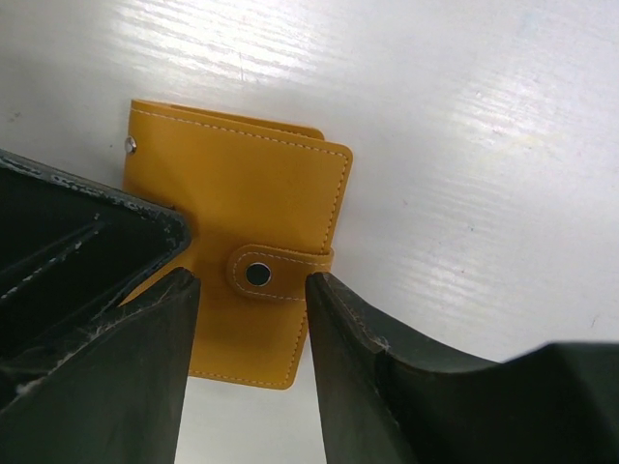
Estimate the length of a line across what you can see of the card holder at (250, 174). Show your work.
Actual span ≈ 10.5 cm
Opposite edges: (200, 376), (244, 117)
Span in the image = √((244 − 200)² + (376 − 117)²) = 263 px
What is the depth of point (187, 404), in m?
0.19
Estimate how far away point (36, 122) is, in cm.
15.6
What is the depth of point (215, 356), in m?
0.17
